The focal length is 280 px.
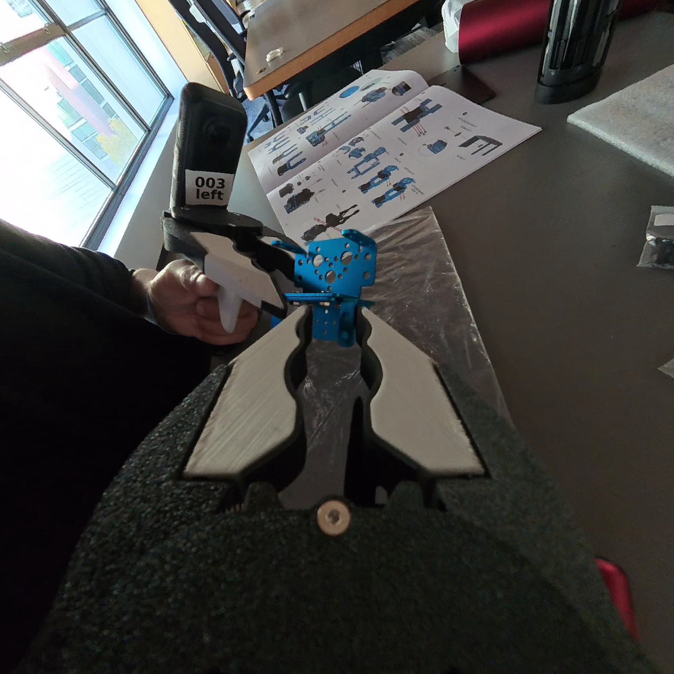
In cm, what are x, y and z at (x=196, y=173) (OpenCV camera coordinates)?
(-11.2, -13.0, 22.5)

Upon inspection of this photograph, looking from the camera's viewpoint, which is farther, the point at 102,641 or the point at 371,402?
the point at 371,402

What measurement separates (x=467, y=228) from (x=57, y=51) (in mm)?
3800

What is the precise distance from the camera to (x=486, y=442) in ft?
0.227

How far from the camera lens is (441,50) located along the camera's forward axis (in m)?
0.465

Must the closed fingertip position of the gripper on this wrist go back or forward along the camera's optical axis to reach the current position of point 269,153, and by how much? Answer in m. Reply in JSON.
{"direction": "forward", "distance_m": 0.361}

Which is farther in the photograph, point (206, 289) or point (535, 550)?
point (206, 289)

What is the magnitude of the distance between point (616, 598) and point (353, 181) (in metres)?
0.415

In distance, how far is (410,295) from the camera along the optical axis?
0.250 metres

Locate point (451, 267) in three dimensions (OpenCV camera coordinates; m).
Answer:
(0.100, -0.061, 0.247)

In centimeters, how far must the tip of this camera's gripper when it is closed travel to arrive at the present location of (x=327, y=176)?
32.3

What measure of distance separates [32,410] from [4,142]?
2.611 meters

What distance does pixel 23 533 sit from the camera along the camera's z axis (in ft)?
0.550

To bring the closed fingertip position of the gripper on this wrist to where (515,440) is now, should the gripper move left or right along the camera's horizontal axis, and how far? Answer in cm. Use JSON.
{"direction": "right", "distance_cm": 4.5}

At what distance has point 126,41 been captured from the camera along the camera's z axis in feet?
10.409

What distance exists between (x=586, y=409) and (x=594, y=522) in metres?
0.058

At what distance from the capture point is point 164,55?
338.8 cm

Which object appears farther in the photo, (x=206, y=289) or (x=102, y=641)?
(x=206, y=289)

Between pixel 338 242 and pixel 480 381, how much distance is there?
0.132m

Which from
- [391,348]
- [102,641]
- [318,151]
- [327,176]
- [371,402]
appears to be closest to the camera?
[102,641]

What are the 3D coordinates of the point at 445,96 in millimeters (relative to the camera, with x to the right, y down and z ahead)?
(145, -320, 376)

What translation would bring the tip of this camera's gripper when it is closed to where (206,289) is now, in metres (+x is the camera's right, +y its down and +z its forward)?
(-0.094, -0.019, 0.053)

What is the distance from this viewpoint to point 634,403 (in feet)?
0.514

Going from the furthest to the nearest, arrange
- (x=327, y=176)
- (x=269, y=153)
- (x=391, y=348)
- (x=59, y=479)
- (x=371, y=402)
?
1. (x=269, y=153)
2. (x=327, y=176)
3. (x=59, y=479)
4. (x=391, y=348)
5. (x=371, y=402)

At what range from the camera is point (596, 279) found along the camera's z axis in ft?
0.647

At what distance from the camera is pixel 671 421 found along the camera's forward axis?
0.485ft

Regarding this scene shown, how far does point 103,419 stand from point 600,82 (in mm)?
568
